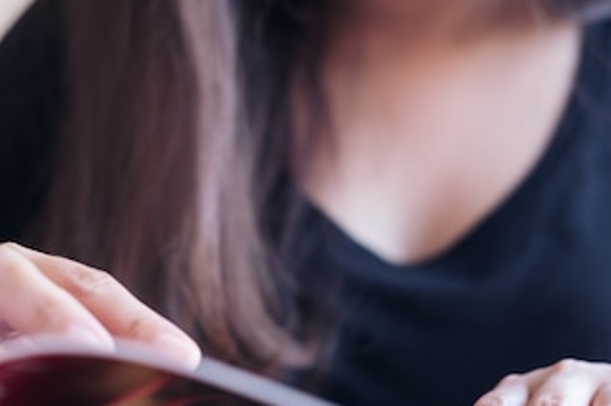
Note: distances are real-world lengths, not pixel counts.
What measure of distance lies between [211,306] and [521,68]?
0.30 m

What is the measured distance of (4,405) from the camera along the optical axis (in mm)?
483

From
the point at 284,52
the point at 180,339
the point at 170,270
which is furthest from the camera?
the point at 284,52

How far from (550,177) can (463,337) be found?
128mm

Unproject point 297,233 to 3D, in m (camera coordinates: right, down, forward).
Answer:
(-0.01, 0.02, 0.97)

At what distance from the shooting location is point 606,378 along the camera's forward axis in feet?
1.87

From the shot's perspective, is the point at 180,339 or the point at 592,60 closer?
the point at 180,339

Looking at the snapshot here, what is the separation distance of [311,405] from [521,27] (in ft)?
2.22

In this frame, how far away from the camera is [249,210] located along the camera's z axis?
937mm

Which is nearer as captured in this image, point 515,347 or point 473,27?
point 515,347

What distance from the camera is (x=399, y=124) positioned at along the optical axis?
3.42 feet

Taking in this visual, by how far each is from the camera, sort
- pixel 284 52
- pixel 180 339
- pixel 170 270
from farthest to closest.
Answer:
pixel 284 52 > pixel 170 270 > pixel 180 339

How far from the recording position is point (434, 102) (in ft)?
3.43

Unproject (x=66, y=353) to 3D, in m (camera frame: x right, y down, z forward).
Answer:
(-0.07, 0.04, 0.42)

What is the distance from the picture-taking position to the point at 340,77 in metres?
1.07

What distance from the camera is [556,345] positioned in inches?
35.2

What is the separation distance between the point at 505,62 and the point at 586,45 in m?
0.06

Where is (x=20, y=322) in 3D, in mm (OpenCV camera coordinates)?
(-103, 43, 531)

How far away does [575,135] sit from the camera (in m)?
0.99

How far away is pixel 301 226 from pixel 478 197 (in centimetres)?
12

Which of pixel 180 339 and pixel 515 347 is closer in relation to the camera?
pixel 180 339

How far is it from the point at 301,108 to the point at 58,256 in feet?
1.60

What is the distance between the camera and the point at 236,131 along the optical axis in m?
0.96
